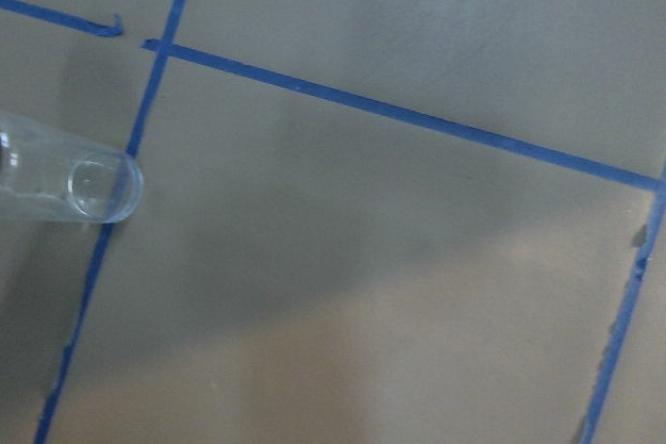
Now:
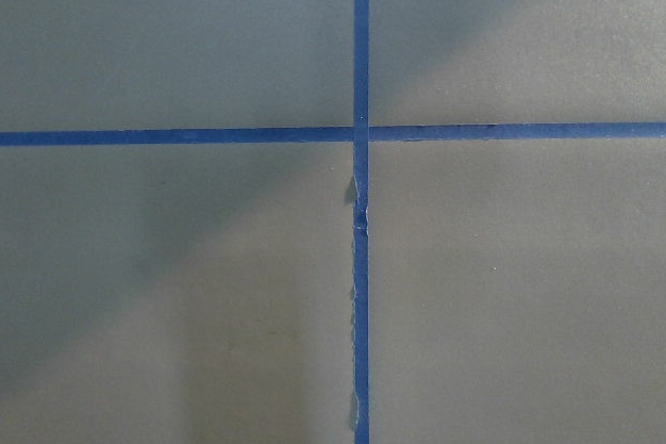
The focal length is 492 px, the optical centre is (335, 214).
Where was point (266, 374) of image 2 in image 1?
[510, 376]
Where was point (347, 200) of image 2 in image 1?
[633, 244]
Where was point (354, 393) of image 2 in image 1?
[586, 418]
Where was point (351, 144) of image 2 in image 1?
[653, 194]
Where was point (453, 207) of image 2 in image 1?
out of view
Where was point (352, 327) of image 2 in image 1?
[602, 358]
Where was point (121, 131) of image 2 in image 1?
[444, 120]
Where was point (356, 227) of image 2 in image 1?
[635, 270]
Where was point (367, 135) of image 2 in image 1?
out of view
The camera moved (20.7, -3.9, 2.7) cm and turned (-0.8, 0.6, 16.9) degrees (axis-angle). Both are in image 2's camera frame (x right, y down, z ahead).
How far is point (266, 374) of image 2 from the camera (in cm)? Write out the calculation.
In image 1: (510, 376)
Lens distortion: small
With the camera's turn undone = (510, 376) rotated by (0.8, -0.6, -16.9) degrees = (542, 311)
Disparity in x = 542 - 266 = 276 px
Pixels from centre = 542 - 335 = 207 px
Depth = (focal length * move right - pixels from centre * move ahead) / disparity = (492 * 20.7 - 207 * 2.7) / 276 = (10184.4 - 558.9) / 276 = 9625.5 / 276 = 34.9 cm
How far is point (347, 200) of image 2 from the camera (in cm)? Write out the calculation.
In image 1: (633, 244)
Lens distortion: small
With the camera's turn undone = (633, 244) rotated by (0.8, -0.6, -16.9) degrees = (621, 150)
Disparity in x = 621 - 347 = 274 px
Pixels from centre = 621 - 335 = 286 px
Depth = (focal length * move right - pixels from centre * move ahead) / disparity = (492 * 20.7 - 286 * 2.7) / 274 = (10184.4 - 772.2) / 274 = 9412.2 / 274 = 34.4 cm
